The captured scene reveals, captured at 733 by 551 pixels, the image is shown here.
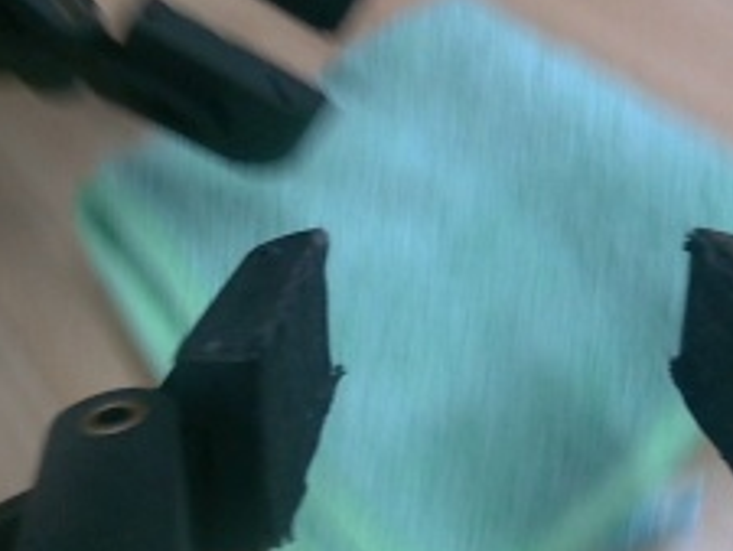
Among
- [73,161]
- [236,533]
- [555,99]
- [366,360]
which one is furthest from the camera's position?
[73,161]

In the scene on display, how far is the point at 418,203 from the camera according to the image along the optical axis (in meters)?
0.182

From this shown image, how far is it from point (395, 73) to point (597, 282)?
8.5 centimetres

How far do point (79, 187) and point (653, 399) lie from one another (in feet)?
0.530

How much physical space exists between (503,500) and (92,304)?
110 mm

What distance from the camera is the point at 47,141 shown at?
22.0cm

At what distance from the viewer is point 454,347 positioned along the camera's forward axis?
0.520 feet

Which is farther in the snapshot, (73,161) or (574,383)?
(73,161)

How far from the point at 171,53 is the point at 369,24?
12.5cm

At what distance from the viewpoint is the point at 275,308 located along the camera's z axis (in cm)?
7.6

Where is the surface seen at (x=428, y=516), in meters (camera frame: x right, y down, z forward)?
(0.012, 0.047, 0.139)

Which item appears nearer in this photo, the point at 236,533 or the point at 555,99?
the point at 236,533

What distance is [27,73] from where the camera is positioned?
0.412 ft

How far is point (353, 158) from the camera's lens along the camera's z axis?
0.628 feet

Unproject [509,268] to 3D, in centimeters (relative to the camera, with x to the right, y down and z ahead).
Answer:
(3.5, -0.2, 16.8)

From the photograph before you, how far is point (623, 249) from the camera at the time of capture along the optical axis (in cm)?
16.3

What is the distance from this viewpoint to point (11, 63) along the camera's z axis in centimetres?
12.3

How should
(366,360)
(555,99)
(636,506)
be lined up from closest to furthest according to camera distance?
(636,506), (366,360), (555,99)

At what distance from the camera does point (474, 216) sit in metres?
0.177

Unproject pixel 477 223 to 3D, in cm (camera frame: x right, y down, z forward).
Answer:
(2.8, -1.3, 17.6)

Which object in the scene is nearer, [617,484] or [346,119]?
[617,484]

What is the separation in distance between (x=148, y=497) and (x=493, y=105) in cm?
15.5

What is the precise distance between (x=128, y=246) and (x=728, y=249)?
0.141 metres
